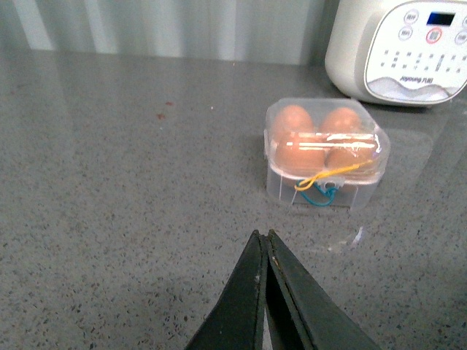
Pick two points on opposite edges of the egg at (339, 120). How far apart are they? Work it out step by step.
Physical size ~ 3.3 cm
Endpoints: (324, 120), (360, 120)
Size in pixels = 360 - 324 = 36 px
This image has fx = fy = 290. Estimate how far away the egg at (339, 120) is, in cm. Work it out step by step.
Distance = focal length * physical size / size in pixels = 290 * 3.3 / 36 = 26.6 cm
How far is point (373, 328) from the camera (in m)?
0.172
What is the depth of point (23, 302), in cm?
17.4
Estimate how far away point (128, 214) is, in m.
0.238
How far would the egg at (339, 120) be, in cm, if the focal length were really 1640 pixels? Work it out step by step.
Distance = focal length * physical size / size in pixels = 1640 * 3.3 / 36 = 150.3 cm
